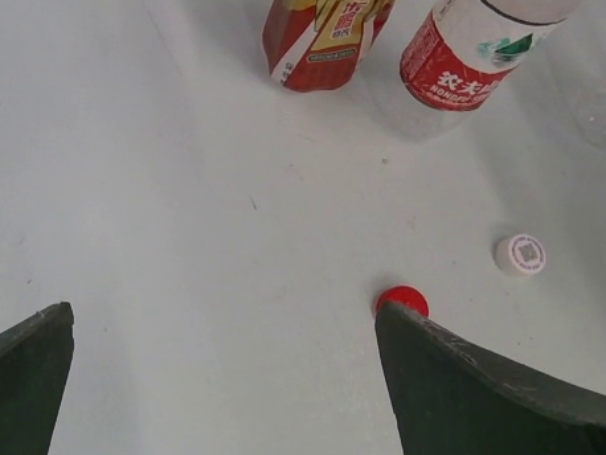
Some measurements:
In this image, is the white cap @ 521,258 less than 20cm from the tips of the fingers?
no
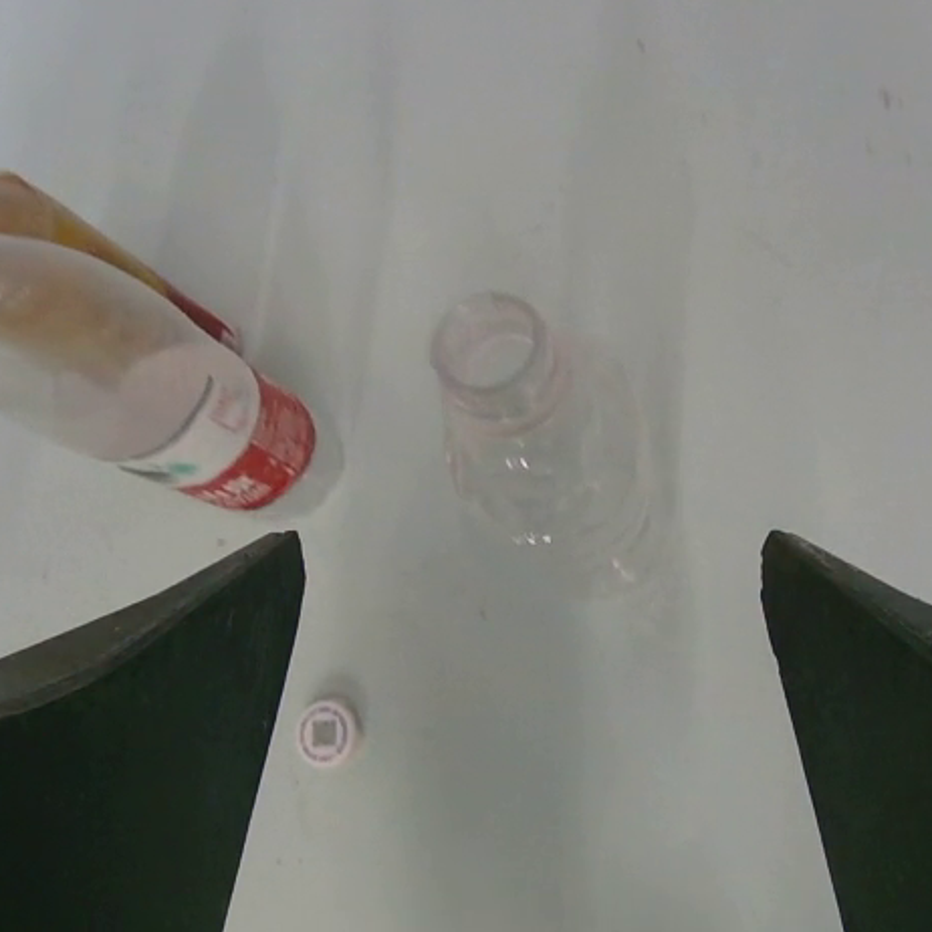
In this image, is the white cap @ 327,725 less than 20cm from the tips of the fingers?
no
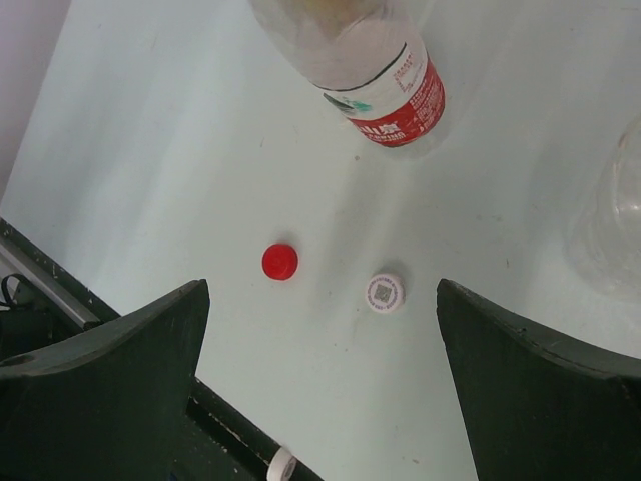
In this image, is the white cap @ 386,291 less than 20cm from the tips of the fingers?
yes
